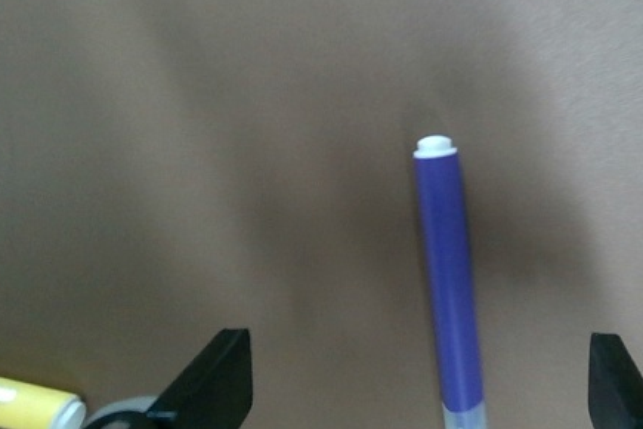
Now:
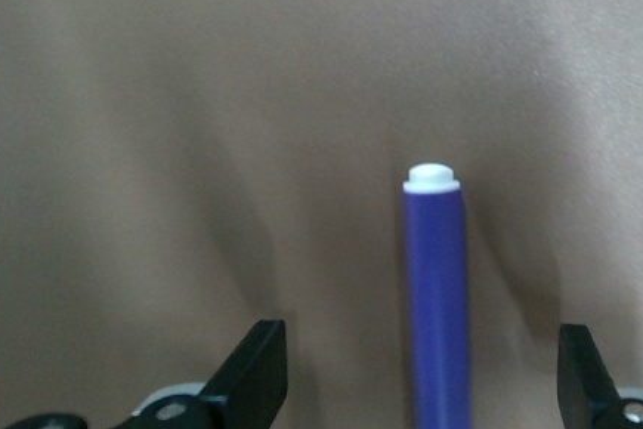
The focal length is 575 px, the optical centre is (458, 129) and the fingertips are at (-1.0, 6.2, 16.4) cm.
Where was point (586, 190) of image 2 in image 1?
[553, 149]
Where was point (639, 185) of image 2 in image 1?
[594, 142]
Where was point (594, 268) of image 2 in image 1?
[564, 208]
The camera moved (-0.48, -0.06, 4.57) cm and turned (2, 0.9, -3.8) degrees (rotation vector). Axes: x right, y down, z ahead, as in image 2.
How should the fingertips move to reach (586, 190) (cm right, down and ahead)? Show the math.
Same point in image 1: (553, 149)
Lens distortion: small
Corrected for the turn = (553, 149) rotated by (-2, -0.9, 3.8) degrees = (542, 175)
Shift in x = 542 - 586 = -44 px
Pixels from centre = 542 - 458 = 84 px
Depth = (focal length * move right - pixels from centre * move ahead) / shift = (575 * (-0.48) - 84 * 4.57) / (-44) = (-276 - 383.88) / (-44) = -659.88 / (-44) = 15.0 cm
Right of the camera = (x - centre x) * depth / focal length = (586 - 458) * 15.0 / 575 = 3.3 cm
Down from the camera = (y - centre y) * depth / focal length = (190 - 129) * 15.0 / 575 = 1.6 cm
From the fingertips = (right, down, depth) - fingertips = (3.3, 1.6, 15.0) - (-1.0, 6.2, 16.4) = (4.3, -4.6, -1.4) cm
Between the fingers? no
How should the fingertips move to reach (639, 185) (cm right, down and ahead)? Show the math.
Same point in image 1: (594, 142)
Lens distortion: small
Corrected for the turn = (594, 142) rotated by (-2, -0.9, 3.8) degrees = (583, 171)
Shift in x = 583 - 639 = -56 px
Pixels from centre = 583 - 458 = 125 px
Depth = (focal length * move right - pixels from centre * move ahead) / shift = (575 * (-0.48) - 125 * 4.57) / (-56) = (-276 - 571.25) / (-56) = -847.25 / (-56) = 15.1 cm
Right of the camera = (x - centre x) * depth / focal length = (639 - 458) * 15.1 / 575 = 4.8 cm
Down from the camera = (y - centre y) * depth / focal length = (185 - 129) * 15.1 / 575 = 1.5 cm
From the fingertips = (right, down, depth) - fingertips = (4.8, 1.5, 15.1) - (-1.0, 6.2, 16.4) = (5.8, -4.7, -1.3) cm
Between the fingers? no
